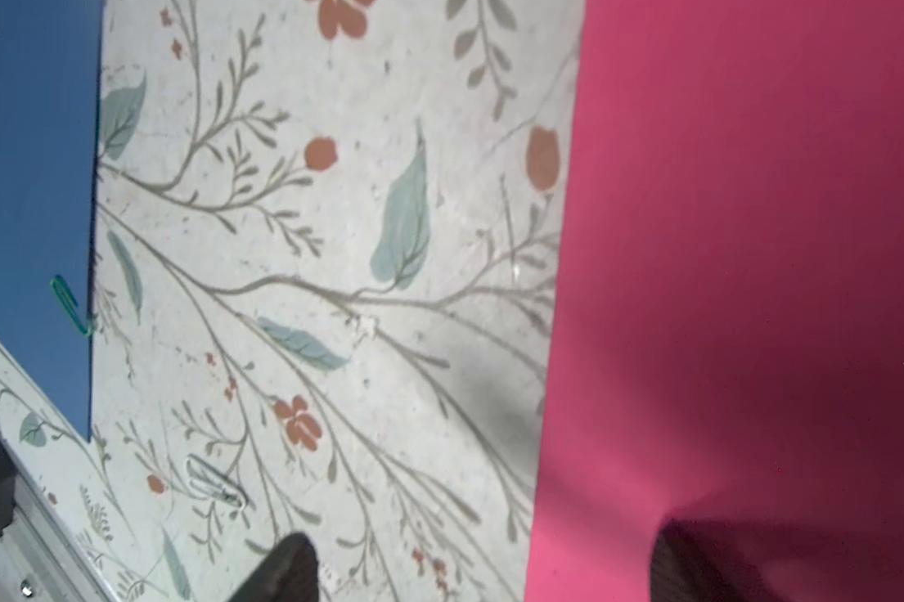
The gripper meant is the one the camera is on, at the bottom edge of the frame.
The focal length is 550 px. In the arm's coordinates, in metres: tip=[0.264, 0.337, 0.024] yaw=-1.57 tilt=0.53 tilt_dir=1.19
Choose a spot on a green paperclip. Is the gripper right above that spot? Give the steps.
Green paperclip: at (59, 285)
Spot straight below the gripper: (532, 509)
Gap right in the image ≈ -0.172 m
Gap up in the image ≈ 0.015 m
Image right, in the arm's axes = (cos(yaw), sin(yaw)) = (cos(-1.57), sin(-1.57)) = (0.001, -1.000)
Image up, in the arm's axes = (-sin(yaw), cos(yaw)) = (1.000, 0.001)
Move = gap right × image right + gap up × image up = -0.172 × (0.001, -1.000) + 0.015 × (1.000, 0.001) = (0.015, 0.172) m
Target = tip + move = (0.264, 0.337) + (0.015, 0.172) = (0.279, 0.509) m
Length of the move = √(0.015² + 0.172²) = 0.173 m
Lined up (within 0.02 m)? 0.173 ≥ 0.02, so no
